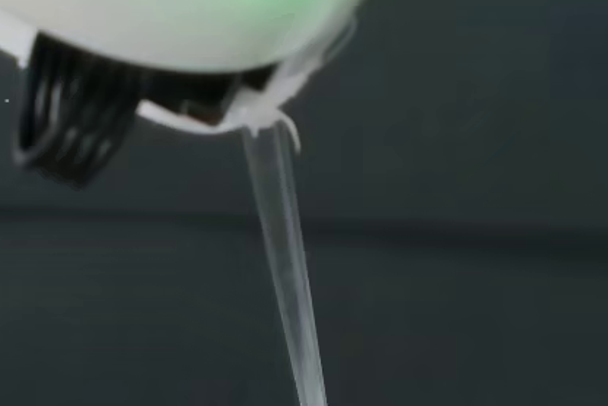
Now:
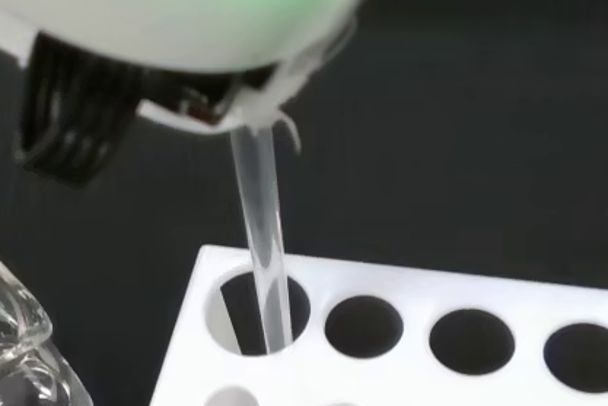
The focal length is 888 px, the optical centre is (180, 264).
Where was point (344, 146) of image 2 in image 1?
[381, 351]
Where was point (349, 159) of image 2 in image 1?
[385, 363]
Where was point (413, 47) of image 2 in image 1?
[435, 269]
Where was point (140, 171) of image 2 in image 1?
[211, 364]
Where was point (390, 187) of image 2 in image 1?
[420, 389]
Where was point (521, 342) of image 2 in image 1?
out of view
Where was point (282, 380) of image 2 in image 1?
out of view
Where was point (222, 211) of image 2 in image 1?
[280, 402]
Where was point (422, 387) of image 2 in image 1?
out of view
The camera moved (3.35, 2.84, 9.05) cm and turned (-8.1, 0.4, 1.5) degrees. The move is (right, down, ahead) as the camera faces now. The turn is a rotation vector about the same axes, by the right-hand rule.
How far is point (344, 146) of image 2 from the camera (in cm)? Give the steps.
Same point in image 1: (381, 351)
Lens distortion: small
Without the rotation = (381, 351) rotated by (8.1, -0.4, -1.5) degrees = (374, 220)
Disparity in y = 220 - 146 = 74 px
Pixels from centre = 220 - 264 = -44 px
Depth = (focal length * move down - pixels from centre * move ahead) / disparity = (888 * 2.84 - (-44) * 9.05) / 74 = (2521.92 - (-398.2)) / 74 = 2920.12 / 74 = 39.5 cm
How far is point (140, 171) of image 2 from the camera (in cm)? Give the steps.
Same point in image 1: (211, 364)
Lens distortion: small
Without the rotation = (211, 364) rotated by (8.1, -0.4, -1.5) degrees = (206, 237)
Disparity in x = 206 - 140 = 66 px
Pixels from centre = 206 - 180 = 26 px
Depth = (focal length * move right - pixels from centre * move ahead) / disparity = (888 * 3.35 - 26 * 9.05) / 66 = (2974.8 - 235.3) / 66 = 2739.5 / 66 = 41.5 cm
